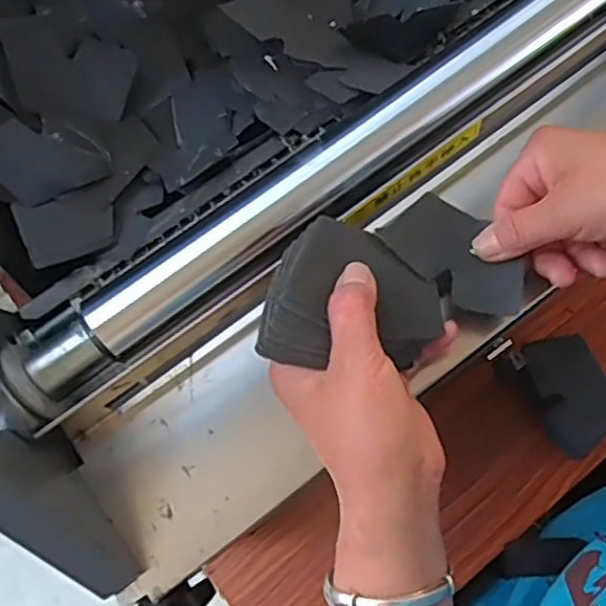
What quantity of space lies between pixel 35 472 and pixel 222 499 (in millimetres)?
95

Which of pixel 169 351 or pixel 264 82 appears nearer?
pixel 169 351

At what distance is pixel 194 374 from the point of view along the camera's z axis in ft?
1.314

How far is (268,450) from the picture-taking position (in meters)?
0.380

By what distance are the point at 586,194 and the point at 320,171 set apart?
14.7cm

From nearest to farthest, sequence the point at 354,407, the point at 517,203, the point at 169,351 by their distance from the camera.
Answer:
the point at 354,407 < the point at 517,203 < the point at 169,351

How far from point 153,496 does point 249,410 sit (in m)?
0.070

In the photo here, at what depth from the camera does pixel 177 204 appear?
1.596 ft

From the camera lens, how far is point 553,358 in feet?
1.653

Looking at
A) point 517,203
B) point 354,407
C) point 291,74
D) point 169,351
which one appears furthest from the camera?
point 291,74

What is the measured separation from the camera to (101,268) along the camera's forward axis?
0.476m

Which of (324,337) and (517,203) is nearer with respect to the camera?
(324,337)

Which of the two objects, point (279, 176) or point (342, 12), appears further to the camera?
point (342, 12)

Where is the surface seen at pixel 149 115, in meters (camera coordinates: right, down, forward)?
(-0.107, -0.138, 0.512)

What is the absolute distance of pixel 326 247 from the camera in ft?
1.079

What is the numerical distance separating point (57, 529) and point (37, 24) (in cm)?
32.6

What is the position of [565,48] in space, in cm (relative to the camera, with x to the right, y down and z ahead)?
(16.2, -15.6, 38.5)

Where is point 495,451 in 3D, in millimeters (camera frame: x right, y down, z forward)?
(167, 126, 547)

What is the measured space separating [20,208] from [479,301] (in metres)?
0.323

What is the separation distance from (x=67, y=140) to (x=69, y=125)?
0.57 inches

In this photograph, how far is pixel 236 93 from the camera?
0.497m

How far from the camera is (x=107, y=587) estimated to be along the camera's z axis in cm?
37.0

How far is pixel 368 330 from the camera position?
11.94 inches
